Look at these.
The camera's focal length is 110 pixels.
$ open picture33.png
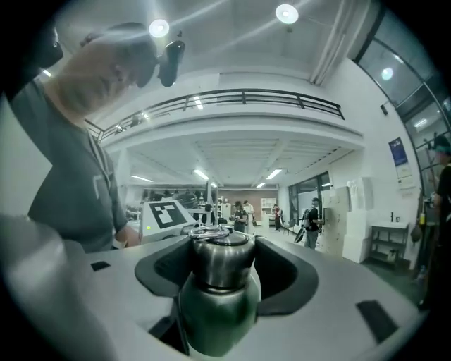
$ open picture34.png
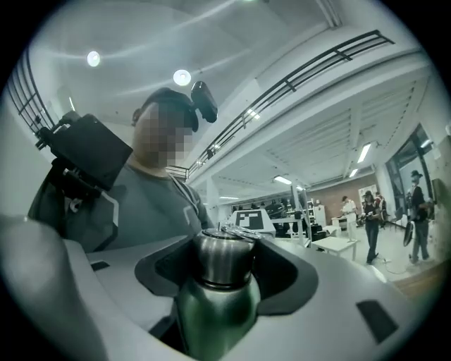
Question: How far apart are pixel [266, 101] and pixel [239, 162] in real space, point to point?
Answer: 152 centimeters.

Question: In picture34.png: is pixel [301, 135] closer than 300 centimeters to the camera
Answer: Yes.

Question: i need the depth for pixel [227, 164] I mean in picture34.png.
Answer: 250 centimeters.

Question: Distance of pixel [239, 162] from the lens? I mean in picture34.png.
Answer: 235 centimeters.

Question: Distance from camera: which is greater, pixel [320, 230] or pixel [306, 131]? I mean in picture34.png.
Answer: Pixel [320, 230].

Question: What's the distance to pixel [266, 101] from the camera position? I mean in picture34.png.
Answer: 190 centimeters.

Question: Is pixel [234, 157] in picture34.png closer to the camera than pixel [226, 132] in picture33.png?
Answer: No.

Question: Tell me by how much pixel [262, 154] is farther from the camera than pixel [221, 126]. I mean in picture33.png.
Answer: 119 centimeters.

